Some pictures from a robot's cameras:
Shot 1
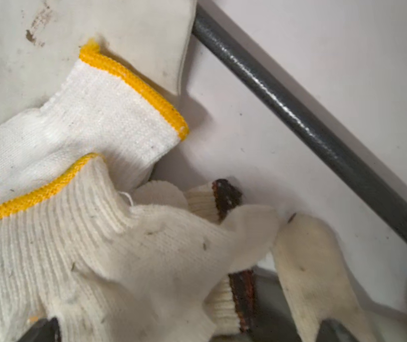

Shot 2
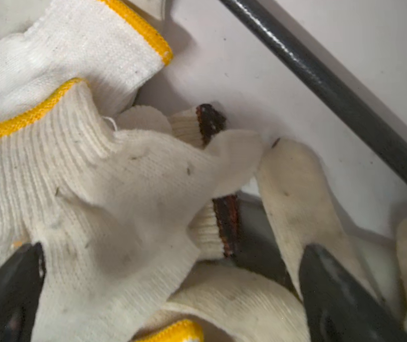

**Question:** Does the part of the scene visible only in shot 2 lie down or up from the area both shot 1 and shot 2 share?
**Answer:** down

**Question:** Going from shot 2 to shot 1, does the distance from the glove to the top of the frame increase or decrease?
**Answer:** increase

